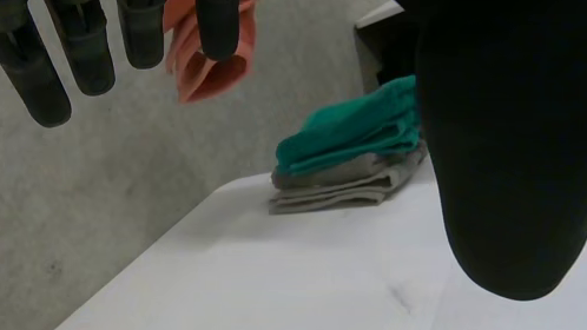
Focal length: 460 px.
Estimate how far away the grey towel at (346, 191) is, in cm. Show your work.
True size: about 19.6 cm
Opposite edges: (283, 213), (417, 167)
Size in pixels = sqrt((417 - 283)^2 + (213 - 167)^2) = 142 px
Distance from the camera = focal length * true size / size in pixels = 460 * 19.6 / 142 = 63.5 cm
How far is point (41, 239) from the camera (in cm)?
69.8
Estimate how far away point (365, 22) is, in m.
1.63
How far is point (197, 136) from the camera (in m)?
0.98
